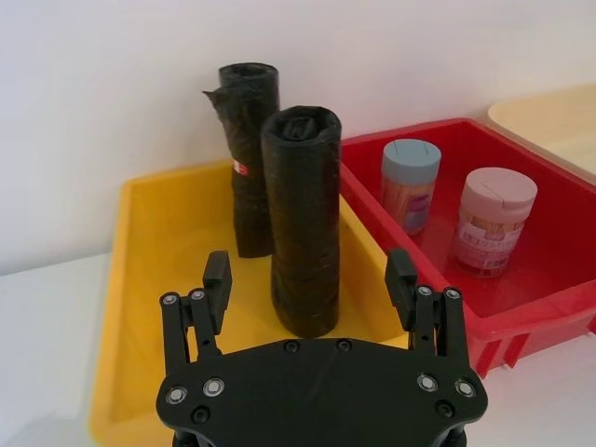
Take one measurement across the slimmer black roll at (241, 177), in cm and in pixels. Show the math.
Actual size ≈ 16.8 cm
Edges: (241, 63), (241, 256)
Size in the image = 256 − 63 = 193 px
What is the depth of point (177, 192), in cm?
35.4
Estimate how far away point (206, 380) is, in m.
0.110
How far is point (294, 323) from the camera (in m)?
0.267
